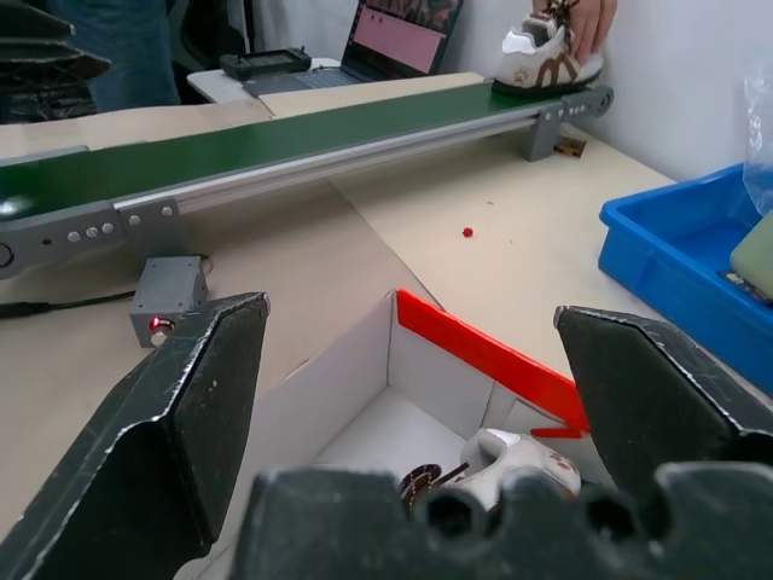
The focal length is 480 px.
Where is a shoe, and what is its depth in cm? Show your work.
Location: (538, 67)
Opposite edges: (522, 28), (560, 93)
Apparent size = √((560 − 522)² + (93 − 28)²) = 75 px
Real size ≈ 9.1 cm
Depth = focal length × real size / apparent size = 480 × 9.1 / 75 = 58.2 cm
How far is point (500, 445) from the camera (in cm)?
22.7
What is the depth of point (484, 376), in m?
0.246
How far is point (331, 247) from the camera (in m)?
0.431
